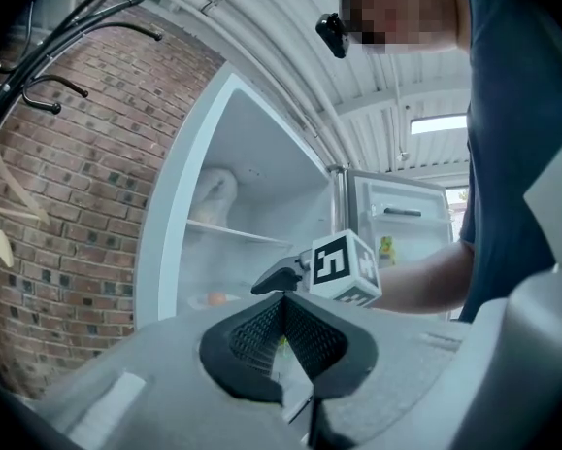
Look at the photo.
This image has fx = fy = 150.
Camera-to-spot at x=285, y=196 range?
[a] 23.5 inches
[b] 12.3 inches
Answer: [a] 23.5 inches
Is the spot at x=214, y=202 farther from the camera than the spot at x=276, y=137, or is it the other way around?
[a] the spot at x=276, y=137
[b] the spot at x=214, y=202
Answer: [b] the spot at x=214, y=202
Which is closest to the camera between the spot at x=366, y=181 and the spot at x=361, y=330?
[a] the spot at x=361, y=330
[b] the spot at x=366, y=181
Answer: [a] the spot at x=361, y=330
